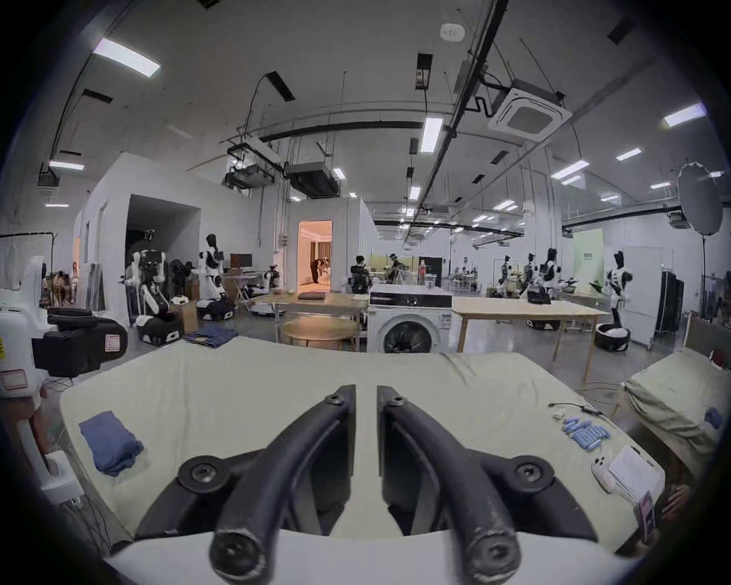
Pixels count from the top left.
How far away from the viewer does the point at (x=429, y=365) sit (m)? around 0.947 meters
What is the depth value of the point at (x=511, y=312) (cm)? around 136.7 centimeters
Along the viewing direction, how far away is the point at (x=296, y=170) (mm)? around 4301 millimeters
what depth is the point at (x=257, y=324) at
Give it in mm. around 3210 millimeters
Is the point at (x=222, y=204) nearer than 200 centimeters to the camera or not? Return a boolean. false
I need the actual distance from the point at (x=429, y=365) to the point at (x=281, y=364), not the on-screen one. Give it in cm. around 67.4 centimeters
